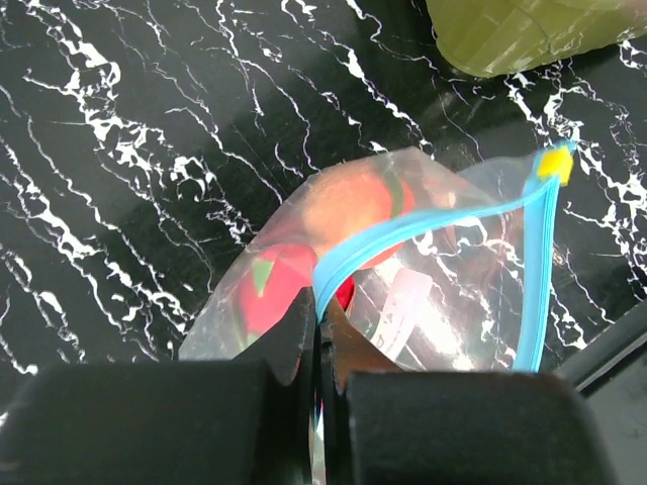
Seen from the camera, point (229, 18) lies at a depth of 373 mm.
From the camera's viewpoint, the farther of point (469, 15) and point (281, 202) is point (281, 202).
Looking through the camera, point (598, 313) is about 387 mm away.
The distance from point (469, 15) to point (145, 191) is 313 mm.
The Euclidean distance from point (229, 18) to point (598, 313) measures 461 mm.
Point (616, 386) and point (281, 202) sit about 377 mm from each other.
